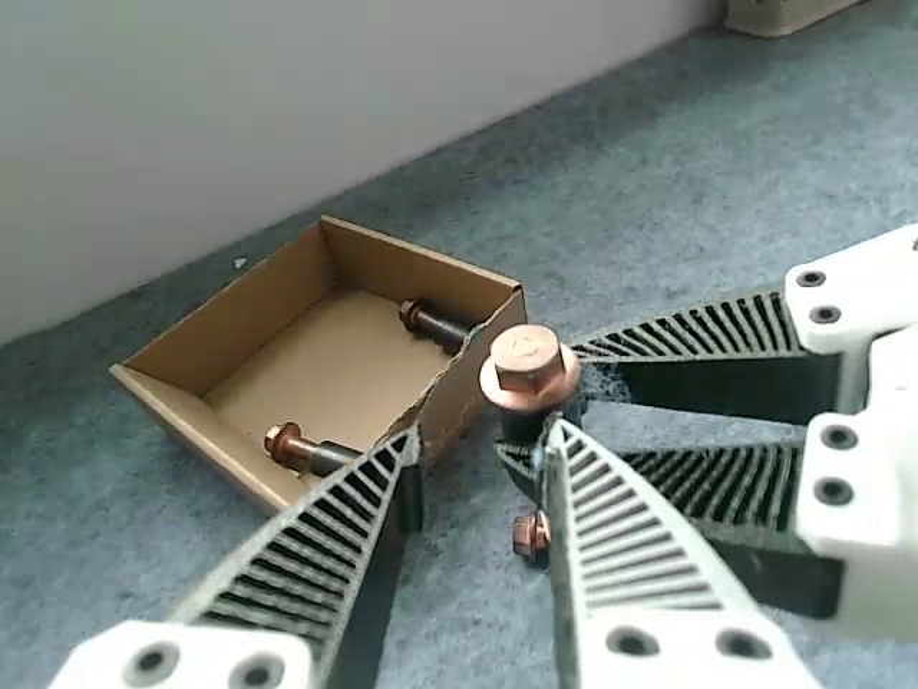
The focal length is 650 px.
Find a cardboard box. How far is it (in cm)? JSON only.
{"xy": [304, 343], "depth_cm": 37.6}
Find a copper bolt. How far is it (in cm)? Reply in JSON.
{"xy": [531, 527], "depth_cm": 26.4}
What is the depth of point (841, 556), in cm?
9.3
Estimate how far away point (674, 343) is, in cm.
14.2
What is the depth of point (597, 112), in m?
0.523
